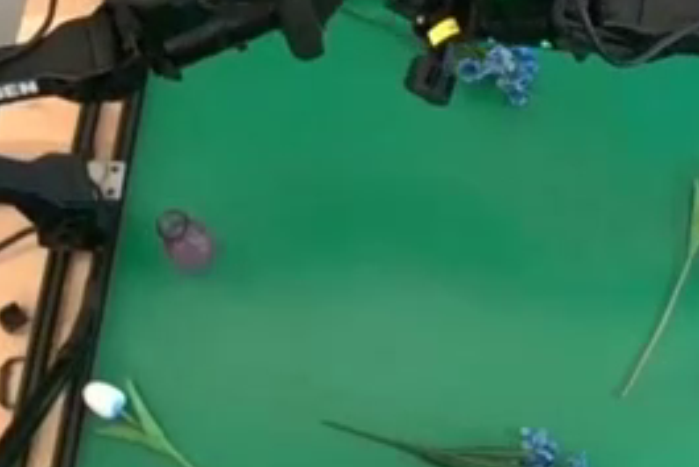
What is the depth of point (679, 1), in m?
0.674
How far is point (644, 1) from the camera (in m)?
0.671
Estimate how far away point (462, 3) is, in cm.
73.1
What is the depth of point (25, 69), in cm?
71.3
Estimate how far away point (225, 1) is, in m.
0.741
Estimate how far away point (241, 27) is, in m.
0.753
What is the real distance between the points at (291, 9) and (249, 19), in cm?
7.7
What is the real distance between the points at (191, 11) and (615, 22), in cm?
35.2
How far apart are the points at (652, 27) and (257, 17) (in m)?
0.344
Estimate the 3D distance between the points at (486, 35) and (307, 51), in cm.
16.0
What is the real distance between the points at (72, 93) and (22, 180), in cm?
20.5
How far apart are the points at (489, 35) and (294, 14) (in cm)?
17.4
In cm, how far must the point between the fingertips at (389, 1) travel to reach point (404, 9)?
3.6
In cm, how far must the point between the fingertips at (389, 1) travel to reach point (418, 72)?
12.0
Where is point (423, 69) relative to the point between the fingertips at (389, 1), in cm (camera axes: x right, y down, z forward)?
3.6, 7.4, -8.7
